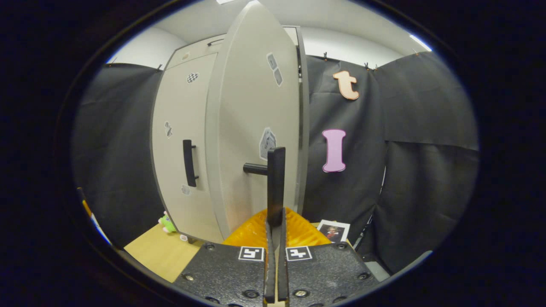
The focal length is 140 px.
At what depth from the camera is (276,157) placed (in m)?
0.111

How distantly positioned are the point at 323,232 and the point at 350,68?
51.14 inches

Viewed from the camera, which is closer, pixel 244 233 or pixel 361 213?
pixel 244 233

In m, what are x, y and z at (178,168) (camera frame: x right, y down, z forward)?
(-0.297, 0.042, 0.351)

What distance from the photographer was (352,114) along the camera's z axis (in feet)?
2.563

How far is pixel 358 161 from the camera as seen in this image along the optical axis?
0.819 m

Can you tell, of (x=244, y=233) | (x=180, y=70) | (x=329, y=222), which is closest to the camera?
(x=244, y=233)

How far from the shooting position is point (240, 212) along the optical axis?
0.134 meters

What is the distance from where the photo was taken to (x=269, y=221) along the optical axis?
11.1 centimetres

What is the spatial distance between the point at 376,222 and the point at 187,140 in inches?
55.10

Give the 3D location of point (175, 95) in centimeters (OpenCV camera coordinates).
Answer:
(-31.7, -22.5, 31.1)

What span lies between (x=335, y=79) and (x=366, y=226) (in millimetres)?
1480

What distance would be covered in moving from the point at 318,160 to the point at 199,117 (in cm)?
73.3

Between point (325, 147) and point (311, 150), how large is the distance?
9.9 cm

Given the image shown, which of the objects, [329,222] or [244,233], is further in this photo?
[329,222]

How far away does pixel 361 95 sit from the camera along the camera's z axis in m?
0.758

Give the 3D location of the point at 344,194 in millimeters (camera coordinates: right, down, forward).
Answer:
(512, 306, 861)

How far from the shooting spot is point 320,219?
2.957ft

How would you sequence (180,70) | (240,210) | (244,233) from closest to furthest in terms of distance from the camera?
(244,233) < (240,210) < (180,70)

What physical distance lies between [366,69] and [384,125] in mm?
580

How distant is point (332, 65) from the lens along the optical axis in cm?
76.3

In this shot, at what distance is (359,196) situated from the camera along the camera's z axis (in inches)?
33.49

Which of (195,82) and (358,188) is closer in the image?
(195,82)
